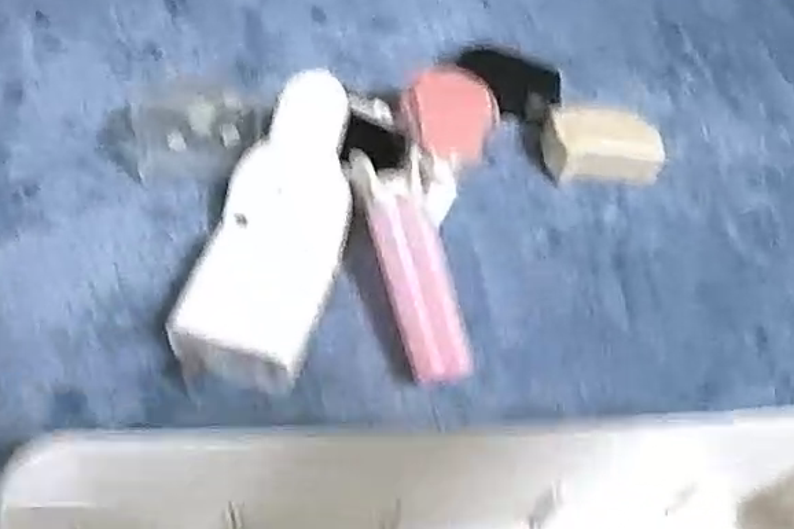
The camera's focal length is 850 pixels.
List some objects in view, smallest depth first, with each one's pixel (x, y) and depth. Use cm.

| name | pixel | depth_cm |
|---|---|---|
| white bottle | [252, 304] | 33.2 |
| pink tube | [410, 253] | 35.1 |
| pink round object | [449, 113] | 38.4 |
| beige block | [579, 143] | 39.8 |

